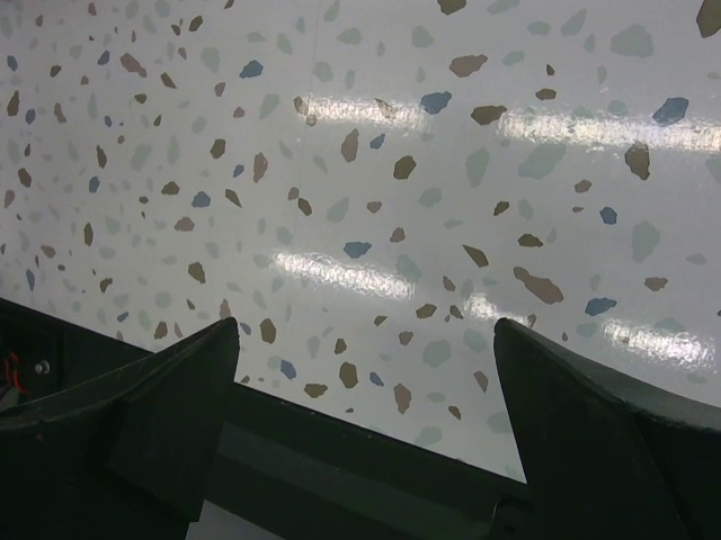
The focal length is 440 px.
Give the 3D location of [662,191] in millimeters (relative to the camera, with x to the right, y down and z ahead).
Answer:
(149, -43, 223)

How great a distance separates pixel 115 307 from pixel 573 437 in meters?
0.404

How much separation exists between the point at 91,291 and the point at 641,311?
0.434 meters

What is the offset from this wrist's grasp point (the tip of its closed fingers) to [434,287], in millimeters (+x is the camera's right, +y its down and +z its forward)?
(42, -11, 128)

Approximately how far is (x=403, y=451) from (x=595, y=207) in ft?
0.638

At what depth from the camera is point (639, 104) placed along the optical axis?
0.728ft

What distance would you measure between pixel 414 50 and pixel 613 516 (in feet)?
0.840

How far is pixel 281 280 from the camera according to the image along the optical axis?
32.0 cm

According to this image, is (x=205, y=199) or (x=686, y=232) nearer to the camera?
(x=686, y=232)

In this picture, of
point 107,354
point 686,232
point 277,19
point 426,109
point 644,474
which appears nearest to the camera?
point 644,474

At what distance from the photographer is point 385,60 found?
0.882ft

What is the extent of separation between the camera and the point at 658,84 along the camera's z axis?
218 millimetres

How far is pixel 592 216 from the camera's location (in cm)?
23.7

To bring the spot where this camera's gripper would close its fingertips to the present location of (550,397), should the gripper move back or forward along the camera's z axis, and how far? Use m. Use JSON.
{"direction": "back", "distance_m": 0.046}

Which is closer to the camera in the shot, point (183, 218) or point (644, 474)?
point (644, 474)

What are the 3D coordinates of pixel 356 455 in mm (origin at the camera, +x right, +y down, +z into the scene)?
(-9, 126, 313)

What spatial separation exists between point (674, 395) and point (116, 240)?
41.0 centimetres

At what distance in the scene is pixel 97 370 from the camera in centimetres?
41.2

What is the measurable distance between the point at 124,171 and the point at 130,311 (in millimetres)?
120

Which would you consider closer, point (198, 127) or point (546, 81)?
point (546, 81)

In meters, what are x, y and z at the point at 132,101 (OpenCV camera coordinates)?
(-0.190, -0.141, 0.352)

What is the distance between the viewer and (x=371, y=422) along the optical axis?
30.8cm

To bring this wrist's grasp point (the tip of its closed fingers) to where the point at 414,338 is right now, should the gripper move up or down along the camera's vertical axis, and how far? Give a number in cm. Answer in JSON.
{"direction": "down", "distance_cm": 2.2}

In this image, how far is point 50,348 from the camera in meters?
0.422

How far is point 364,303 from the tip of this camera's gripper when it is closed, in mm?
148

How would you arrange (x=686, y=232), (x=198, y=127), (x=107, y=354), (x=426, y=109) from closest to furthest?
(x=686, y=232) < (x=426, y=109) < (x=198, y=127) < (x=107, y=354)

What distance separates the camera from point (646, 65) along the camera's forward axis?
0.219 metres
